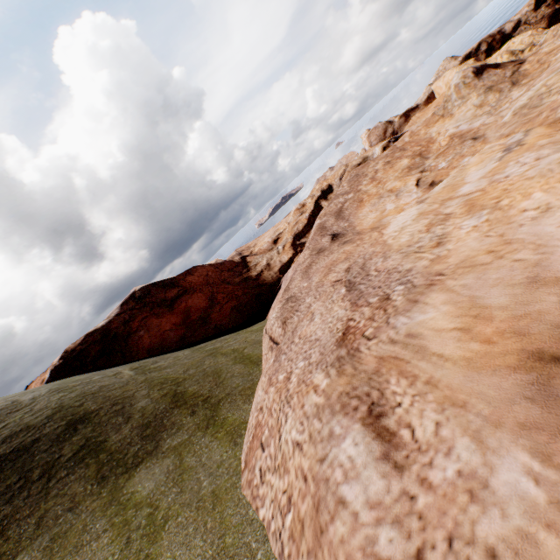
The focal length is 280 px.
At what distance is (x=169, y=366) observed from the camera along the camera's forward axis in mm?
16094

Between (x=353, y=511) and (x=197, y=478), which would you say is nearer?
(x=353, y=511)

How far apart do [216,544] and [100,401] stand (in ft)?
32.7

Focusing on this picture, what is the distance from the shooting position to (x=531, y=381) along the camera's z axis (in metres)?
3.91

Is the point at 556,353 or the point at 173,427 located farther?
the point at 173,427

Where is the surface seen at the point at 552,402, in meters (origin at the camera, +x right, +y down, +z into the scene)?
(3.44, 1.55, 3.54)

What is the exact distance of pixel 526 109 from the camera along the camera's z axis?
1433 centimetres

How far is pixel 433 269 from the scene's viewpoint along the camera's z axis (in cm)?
748

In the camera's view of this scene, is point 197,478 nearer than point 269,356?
Yes

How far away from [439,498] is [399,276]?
6.03m

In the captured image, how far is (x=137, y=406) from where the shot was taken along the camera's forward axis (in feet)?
39.1

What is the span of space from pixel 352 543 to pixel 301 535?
1.22 m

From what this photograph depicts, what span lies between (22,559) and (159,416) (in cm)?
459

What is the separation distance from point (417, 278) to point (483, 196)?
4022 millimetres

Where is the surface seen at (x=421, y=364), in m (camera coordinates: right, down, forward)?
(2.59, 1.55, 5.13)

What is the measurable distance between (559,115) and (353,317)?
40.6ft

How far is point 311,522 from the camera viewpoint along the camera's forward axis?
428 cm

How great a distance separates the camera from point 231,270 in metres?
34.4

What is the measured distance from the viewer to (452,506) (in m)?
3.11

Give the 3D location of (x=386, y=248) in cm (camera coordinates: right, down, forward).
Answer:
(407, -122, 1073)

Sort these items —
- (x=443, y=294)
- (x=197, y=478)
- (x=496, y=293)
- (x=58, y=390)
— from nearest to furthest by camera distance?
(x=496, y=293) → (x=443, y=294) → (x=197, y=478) → (x=58, y=390)

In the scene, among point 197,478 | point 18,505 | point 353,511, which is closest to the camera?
point 353,511

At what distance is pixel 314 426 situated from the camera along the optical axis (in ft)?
17.4
